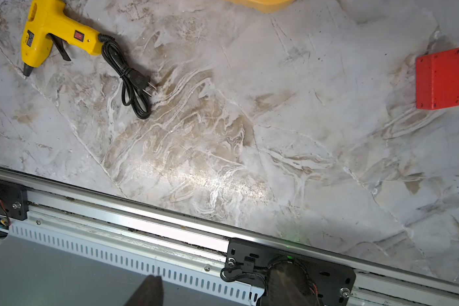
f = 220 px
### Give the straight-line distance between the red plastic block located at x=438, y=67 and the tool tip. Measure in meters.
0.319

